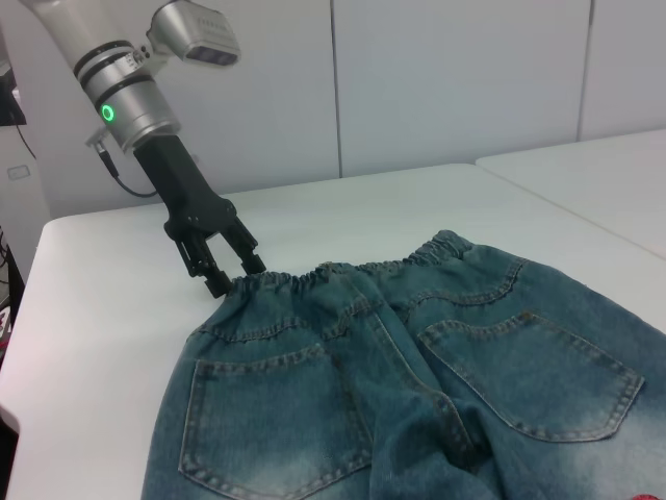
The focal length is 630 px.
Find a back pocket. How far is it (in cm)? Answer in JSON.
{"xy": [276, 431], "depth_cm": 38.6}
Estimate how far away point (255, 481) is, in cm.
35.2
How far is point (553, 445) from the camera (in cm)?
36.2
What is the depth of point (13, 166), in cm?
134.4
